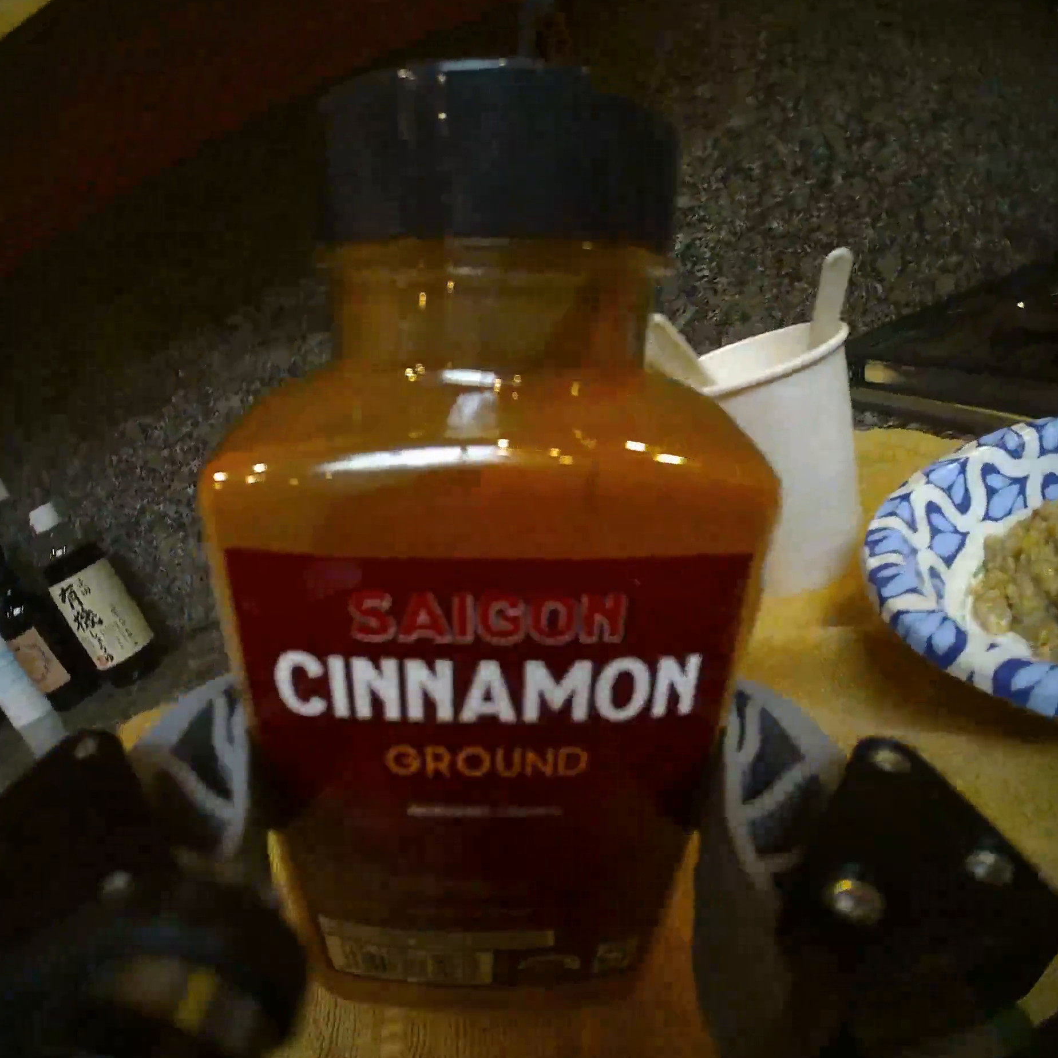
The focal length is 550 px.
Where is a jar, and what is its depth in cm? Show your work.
Position in the image: (484, 563)
Endpoints: (202, 471), (757, 600)
Size in pixels = √((757 - 202)² + (600 - 471)²) = 570 px
Physical size ≈ 7.4 cm
Distance from the camera = focal length · physical size / size in pixels = 550 · 7.4 / 570 = 7.1 cm
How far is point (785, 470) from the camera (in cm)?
22.5
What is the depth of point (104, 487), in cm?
57.7
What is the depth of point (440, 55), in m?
0.48
